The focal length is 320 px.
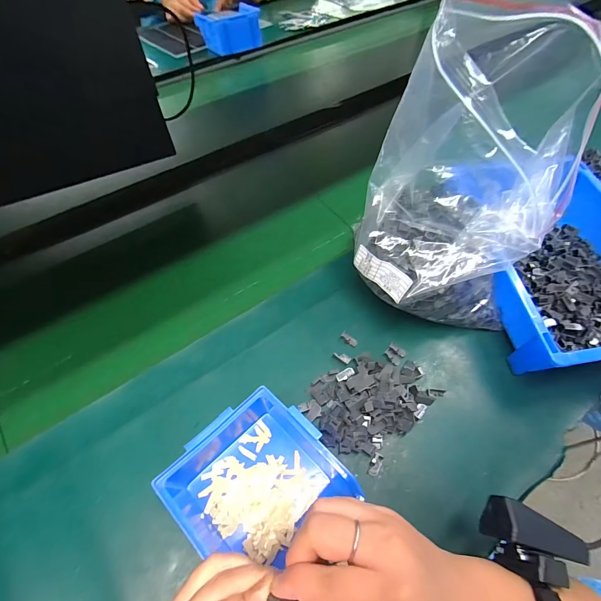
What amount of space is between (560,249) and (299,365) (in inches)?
15.61

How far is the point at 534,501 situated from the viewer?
0.956 meters

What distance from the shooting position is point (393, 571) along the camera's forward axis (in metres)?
0.151

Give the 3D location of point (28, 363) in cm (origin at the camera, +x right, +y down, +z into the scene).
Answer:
(-32.9, 8.0, 40.3)

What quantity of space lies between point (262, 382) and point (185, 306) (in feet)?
0.515

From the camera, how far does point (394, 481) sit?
0.309 metres

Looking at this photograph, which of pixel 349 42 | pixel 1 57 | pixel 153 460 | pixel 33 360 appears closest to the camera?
pixel 153 460

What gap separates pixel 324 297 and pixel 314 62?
760 mm

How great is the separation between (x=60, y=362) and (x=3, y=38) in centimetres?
39.5

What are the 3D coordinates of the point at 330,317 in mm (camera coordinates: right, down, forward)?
(39, 25, 417)

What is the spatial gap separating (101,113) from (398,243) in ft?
1.584

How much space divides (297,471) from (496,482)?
20.6 cm

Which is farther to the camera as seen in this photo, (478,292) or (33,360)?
(33,360)

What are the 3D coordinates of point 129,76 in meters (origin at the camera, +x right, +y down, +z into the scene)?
(-0.240, -0.310, 0.506)

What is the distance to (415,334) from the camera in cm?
41.0

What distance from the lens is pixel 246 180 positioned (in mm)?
648

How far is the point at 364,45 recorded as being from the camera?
88.3cm

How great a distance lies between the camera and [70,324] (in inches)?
16.99

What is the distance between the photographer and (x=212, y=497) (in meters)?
0.299

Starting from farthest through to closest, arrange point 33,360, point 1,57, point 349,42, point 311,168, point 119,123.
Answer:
point 349,42 > point 311,168 > point 119,123 > point 1,57 > point 33,360

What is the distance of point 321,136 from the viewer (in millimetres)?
655

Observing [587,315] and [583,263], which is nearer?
[587,315]

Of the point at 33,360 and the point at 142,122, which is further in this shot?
the point at 142,122
